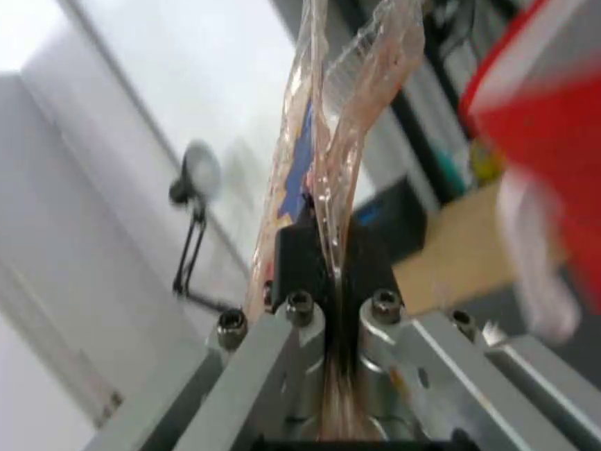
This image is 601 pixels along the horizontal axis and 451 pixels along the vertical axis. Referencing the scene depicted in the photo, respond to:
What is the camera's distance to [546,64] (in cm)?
24.3

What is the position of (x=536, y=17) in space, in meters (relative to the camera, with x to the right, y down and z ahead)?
(0.171, -0.113, 0.246)

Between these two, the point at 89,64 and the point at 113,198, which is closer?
the point at 89,64

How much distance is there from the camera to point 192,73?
947 mm

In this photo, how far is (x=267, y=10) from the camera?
777 millimetres

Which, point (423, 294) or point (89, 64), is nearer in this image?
point (423, 294)

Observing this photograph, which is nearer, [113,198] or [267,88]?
[267,88]

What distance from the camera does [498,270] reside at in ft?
1.763

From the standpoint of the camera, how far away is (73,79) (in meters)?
1.105

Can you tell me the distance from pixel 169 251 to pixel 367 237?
1.305 metres

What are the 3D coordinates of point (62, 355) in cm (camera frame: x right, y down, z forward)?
(-72.0, 29.4, 99.3)

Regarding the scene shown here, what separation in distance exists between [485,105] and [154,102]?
1.052 metres

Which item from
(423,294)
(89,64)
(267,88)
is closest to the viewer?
(423,294)

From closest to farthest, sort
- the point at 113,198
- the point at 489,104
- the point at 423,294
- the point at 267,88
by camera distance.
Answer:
the point at 489,104 → the point at 423,294 → the point at 267,88 → the point at 113,198

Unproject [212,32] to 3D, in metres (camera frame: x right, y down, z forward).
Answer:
(-0.229, -0.376, 0.863)

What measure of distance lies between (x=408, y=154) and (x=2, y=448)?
4.535ft

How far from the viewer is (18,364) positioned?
94.5cm

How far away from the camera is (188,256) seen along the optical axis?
1.006m

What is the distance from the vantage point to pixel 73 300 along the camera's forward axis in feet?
3.536

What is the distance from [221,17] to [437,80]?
2.817ft

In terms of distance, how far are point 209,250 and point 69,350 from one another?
48.0cm

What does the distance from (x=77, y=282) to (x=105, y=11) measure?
65.8 cm

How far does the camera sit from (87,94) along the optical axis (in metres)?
1.109
